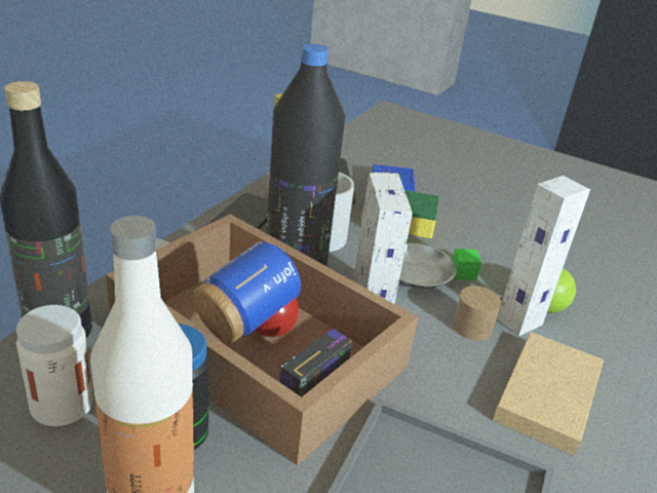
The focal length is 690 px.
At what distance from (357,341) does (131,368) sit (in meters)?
0.389

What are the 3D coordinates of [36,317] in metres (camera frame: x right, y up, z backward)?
(-0.281, -0.069, -0.651)

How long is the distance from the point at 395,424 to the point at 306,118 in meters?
0.357

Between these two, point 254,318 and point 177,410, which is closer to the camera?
point 177,410

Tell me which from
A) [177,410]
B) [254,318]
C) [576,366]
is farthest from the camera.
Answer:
[576,366]

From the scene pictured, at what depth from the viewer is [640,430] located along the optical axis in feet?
2.521

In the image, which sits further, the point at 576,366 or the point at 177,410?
the point at 576,366

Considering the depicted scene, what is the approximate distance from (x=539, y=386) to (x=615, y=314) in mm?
236

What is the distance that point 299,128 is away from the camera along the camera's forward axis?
79.9cm

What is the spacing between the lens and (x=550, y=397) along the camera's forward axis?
76.2 centimetres

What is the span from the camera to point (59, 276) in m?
0.726

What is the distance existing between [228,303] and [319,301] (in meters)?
0.179

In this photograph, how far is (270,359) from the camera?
2.613 feet

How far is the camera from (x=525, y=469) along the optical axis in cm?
70.2

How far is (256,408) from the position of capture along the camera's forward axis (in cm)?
68.7

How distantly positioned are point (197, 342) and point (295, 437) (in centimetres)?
13.4

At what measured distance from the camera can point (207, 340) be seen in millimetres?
707

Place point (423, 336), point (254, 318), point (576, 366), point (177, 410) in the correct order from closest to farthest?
point (177, 410) → point (254, 318) → point (576, 366) → point (423, 336)

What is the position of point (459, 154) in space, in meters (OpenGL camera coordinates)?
(0.250, 0.176, -1.325)

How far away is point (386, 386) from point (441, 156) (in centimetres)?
63.8

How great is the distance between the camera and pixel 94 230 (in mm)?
2217

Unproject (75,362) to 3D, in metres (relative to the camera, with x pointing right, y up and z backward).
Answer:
(-0.244, -0.111, -0.653)
